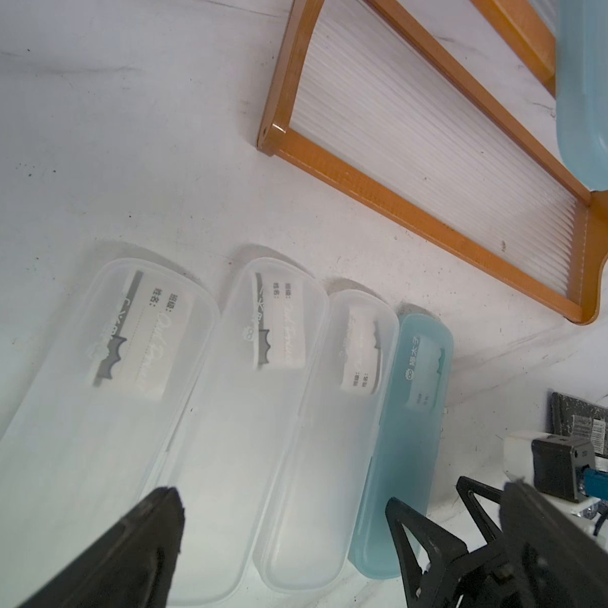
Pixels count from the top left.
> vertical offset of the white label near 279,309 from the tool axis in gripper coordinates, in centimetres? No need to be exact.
Down 4 centimetres
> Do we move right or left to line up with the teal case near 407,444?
Right
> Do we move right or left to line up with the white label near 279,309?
Left
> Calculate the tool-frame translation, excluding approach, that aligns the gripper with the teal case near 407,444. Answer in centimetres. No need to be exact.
Right 7 centimetres, down 16 centimetres
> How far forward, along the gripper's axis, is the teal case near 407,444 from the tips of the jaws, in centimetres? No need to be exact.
16 centimetres
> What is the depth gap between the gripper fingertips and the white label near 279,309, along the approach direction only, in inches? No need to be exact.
7 inches
